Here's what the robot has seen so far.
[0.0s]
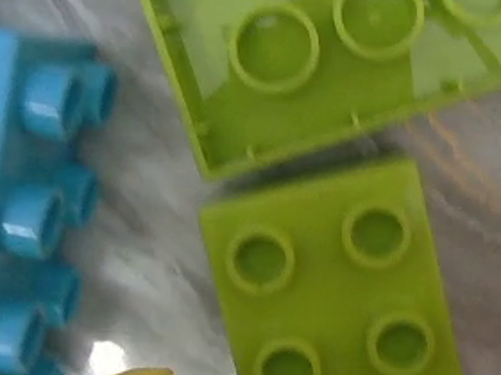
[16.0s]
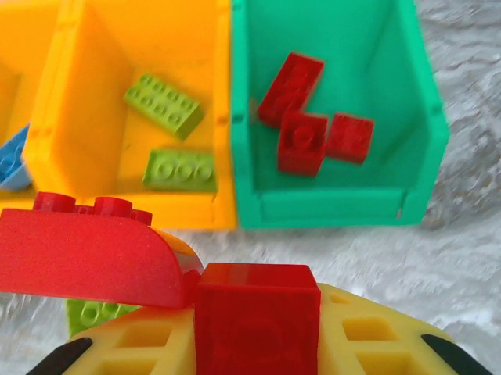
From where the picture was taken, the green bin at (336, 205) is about 19.7 centimetres away.
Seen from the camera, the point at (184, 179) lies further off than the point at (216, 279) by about 17.6 centimetres.
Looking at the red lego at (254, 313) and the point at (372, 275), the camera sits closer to the red lego at (254, 313).
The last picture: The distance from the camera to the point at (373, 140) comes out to 24.5 centimetres.
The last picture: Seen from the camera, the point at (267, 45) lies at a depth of 26.9 centimetres.
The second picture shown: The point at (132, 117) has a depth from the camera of 27.9 centimetres.
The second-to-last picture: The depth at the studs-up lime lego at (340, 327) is 9.8 centimetres.
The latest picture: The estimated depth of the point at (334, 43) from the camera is 26.6 centimetres.
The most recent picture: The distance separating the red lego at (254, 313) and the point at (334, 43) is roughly 26.3 centimetres.
